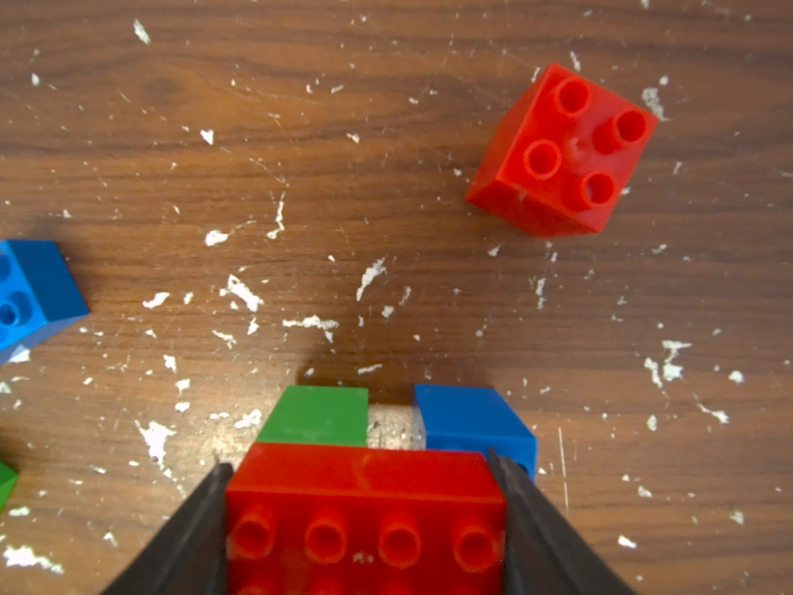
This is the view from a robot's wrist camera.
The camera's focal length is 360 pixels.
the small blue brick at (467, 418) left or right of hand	right
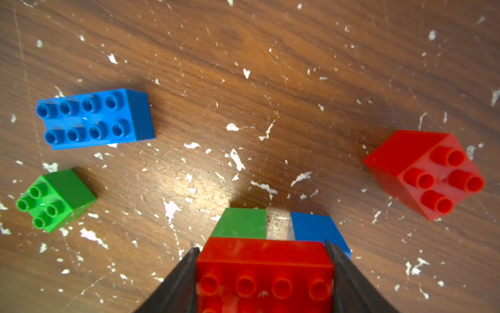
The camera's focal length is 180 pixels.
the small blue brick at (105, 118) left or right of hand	left
